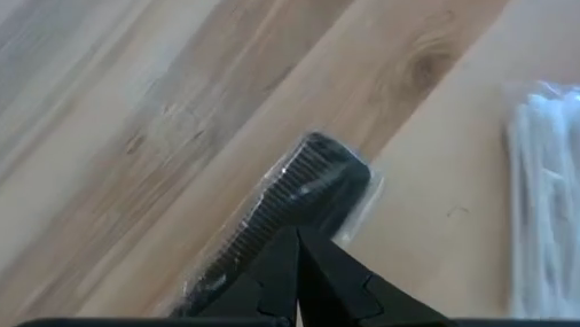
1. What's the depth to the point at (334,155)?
13.5 centimetres.
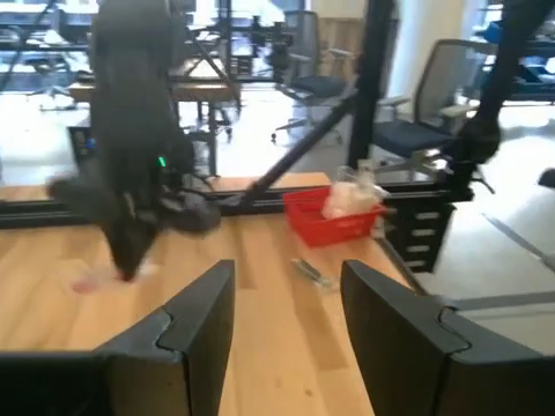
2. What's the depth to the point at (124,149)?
28.5 centimetres.
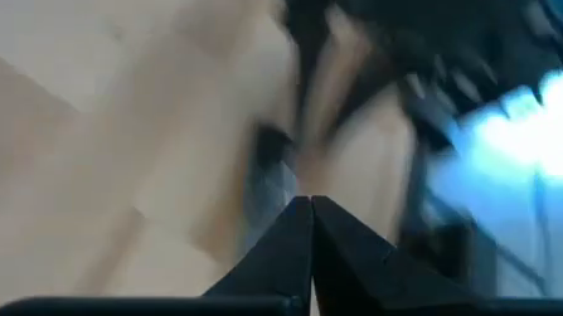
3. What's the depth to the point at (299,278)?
6.4 centimetres.
